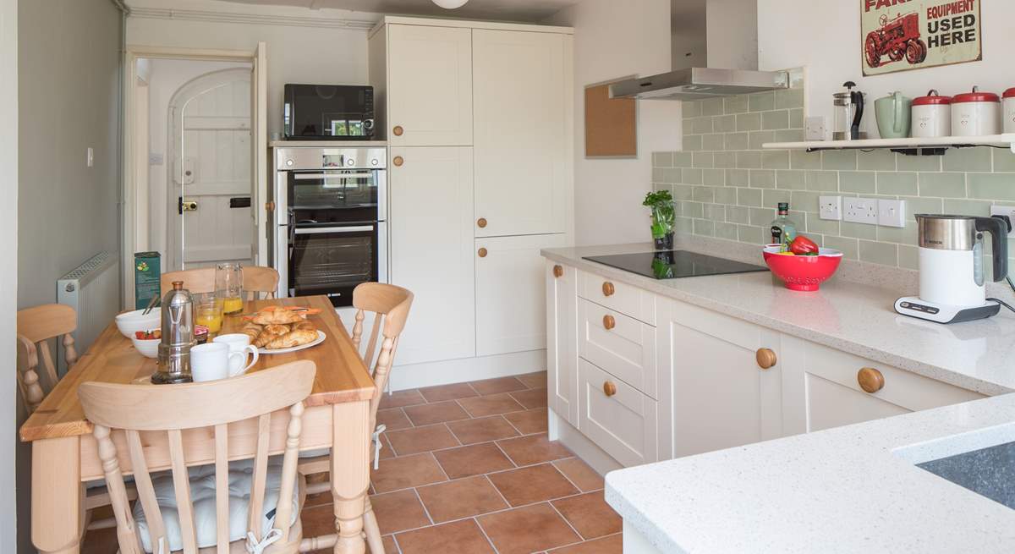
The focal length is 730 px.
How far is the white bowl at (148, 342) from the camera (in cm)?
201.8
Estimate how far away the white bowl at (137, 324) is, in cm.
223.0
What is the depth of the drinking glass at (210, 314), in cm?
231.1
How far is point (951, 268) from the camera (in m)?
1.840
